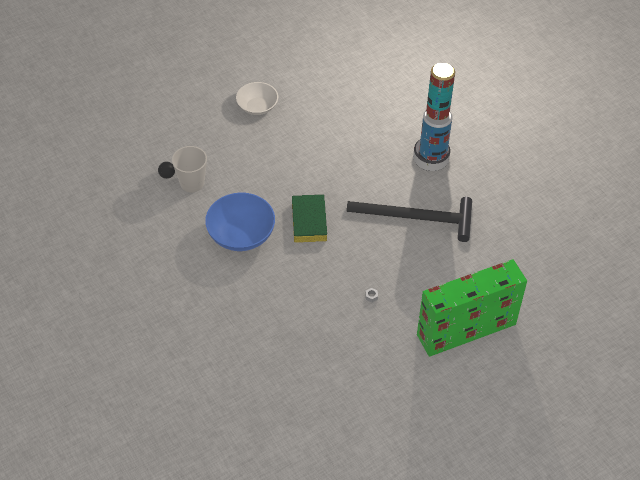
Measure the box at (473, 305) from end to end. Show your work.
Physical size ≈ 23.2 cm
Opposite edges: (418, 326), (525, 287)
Apparent size = √((525 − 418)² + (326 − 287)²) = 114 px
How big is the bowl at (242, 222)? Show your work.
Physical size ≈ 15.3 cm
Opposite edges: (205, 222), (274, 222)
Apparent size = 274 − 205 = 69 px
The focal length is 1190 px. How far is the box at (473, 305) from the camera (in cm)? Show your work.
Distance from the camera = focal length × physical size / apparent size = 1190 × 23.2 / 114 = 242.2 cm
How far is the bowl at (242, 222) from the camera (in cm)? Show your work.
Distance from the camera = focal length × physical size / apparent size = 1190 × 15.3 / 69 = 263.9 cm
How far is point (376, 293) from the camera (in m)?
2.551
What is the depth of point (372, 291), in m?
2.559
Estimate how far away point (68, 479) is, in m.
2.299
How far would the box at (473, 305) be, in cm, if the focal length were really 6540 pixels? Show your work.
Distance from the camera = focal length × physical size / apparent size = 6540 × 23.2 / 114 = 1330.9 cm
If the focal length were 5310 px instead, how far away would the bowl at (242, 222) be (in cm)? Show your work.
Distance from the camera = focal length × physical size / apparent size = 5310 × 15.3 / 69 = 1177.4 cm
